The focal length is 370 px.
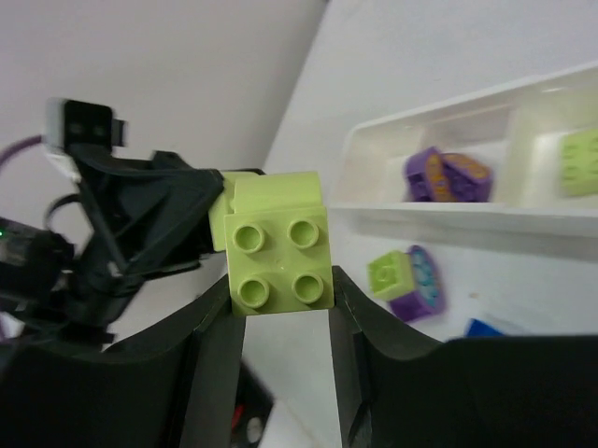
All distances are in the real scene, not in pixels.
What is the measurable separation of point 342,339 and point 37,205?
0.721 m

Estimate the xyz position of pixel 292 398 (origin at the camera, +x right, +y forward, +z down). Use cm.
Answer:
(-0.9, 43.8, 20.5)

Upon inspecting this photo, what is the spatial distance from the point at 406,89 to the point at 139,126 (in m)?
0.502

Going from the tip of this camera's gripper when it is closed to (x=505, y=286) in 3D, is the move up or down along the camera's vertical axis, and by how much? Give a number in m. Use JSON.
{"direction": "down", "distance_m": 0.026}

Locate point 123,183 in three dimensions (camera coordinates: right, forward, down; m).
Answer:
(-0.116, 0.240, -0.028)

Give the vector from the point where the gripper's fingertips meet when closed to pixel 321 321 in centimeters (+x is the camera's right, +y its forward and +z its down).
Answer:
(3.0, 29.2, 9.4)

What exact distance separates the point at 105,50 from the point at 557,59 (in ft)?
2.248

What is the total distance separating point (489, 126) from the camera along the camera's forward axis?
306mm

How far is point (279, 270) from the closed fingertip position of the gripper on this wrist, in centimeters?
2.9

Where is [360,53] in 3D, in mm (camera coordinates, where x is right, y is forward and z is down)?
(94, 583, -275)

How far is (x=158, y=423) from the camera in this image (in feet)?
0.197

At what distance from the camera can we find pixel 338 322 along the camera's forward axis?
0.104m

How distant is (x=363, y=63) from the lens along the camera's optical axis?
22.17 inches

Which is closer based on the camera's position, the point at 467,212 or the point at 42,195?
the point at 467,212

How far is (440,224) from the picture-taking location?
13.20 inches

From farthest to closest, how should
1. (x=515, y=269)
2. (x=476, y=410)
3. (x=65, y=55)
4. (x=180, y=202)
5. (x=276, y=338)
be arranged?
(x=65, y=55)
(x=276, y=338)
(x=515, y=269)
(x=180, y=202)
(x=476, y=410)

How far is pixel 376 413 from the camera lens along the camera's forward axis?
6.1 centimetres

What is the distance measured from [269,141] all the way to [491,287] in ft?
2.092

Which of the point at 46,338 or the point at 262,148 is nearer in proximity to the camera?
the point at 46,338

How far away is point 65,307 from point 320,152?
0.405m

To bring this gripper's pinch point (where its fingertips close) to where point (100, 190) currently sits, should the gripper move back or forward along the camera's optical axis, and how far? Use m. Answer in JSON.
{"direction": "forward", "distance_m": 0.093}

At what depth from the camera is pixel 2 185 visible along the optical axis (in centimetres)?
60.9

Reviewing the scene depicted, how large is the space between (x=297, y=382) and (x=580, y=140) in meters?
0.366

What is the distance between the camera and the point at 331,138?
0.571m

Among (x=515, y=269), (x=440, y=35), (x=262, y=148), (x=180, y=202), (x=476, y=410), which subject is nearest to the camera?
(x=476, y=410)

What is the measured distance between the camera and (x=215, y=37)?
0.742 m

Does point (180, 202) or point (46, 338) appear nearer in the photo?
point (180, 202)
